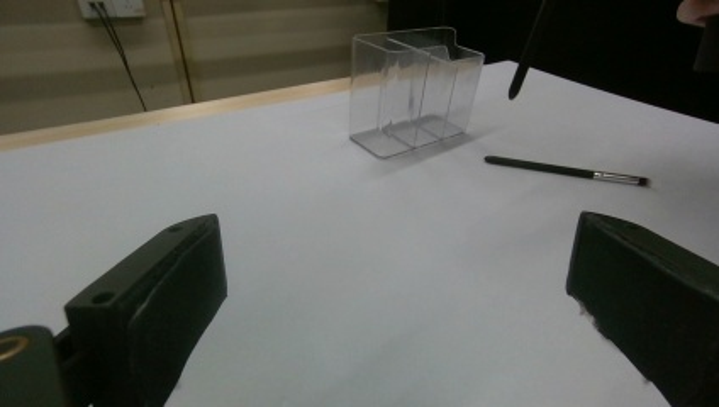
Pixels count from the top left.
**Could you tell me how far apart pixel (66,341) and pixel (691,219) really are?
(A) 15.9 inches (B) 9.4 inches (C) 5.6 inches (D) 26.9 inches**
(A)

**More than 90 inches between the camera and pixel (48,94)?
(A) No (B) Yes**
(A)

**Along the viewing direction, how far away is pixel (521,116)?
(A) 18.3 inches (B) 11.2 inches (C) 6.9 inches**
(A)

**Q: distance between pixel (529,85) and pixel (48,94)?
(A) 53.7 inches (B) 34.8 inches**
(A)

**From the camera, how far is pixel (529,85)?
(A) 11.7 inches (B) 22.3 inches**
(B)

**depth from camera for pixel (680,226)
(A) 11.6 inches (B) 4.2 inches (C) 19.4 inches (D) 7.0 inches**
(A)

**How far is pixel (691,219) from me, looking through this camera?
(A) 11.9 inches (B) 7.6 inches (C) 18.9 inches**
(A)

